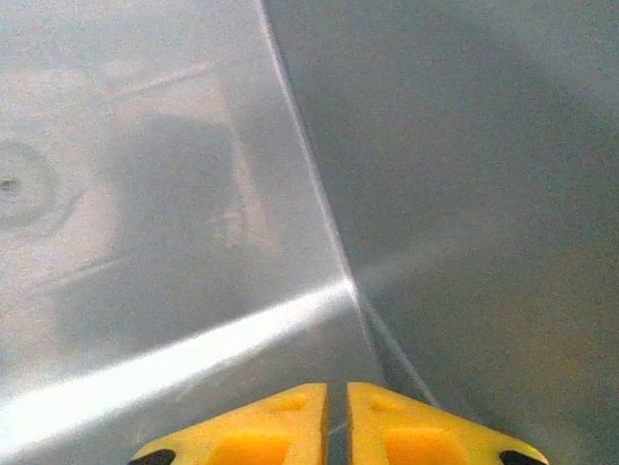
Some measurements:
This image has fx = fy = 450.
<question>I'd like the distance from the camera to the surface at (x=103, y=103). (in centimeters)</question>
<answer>11.0 cm</answer>
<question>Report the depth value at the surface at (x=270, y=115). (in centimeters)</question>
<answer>12.0 cm</answer>
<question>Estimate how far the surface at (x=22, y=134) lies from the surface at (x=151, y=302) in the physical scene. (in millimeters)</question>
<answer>50 mm</answer>
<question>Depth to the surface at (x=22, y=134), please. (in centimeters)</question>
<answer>10.7 cm</answer>
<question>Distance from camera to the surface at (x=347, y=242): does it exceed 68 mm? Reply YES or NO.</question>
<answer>YES</answer>
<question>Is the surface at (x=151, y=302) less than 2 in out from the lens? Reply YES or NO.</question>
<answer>NO</answer>
